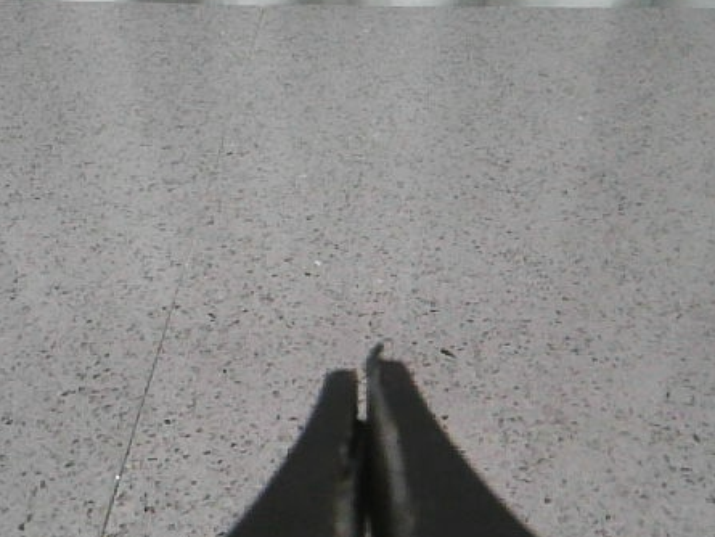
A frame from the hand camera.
point (611, 232) camera distance:
40.1 centimeters.
dist point (301, 420) to point (621, 475):
12.0 centimeters.
less depth (point (375, 500) vs point (145, 232)):
Point (375, 500).
more distant: point (225, 68) or point (621, 475):
Point (225, 68).
depth reading for point (301, 420):
31.5 centimeters.
straight-line distance point (611, 232) to point (524, 452):
14.5 centimeters.
3D distance between point (375, 500) and point (145, 232):
32.6 centimeters.
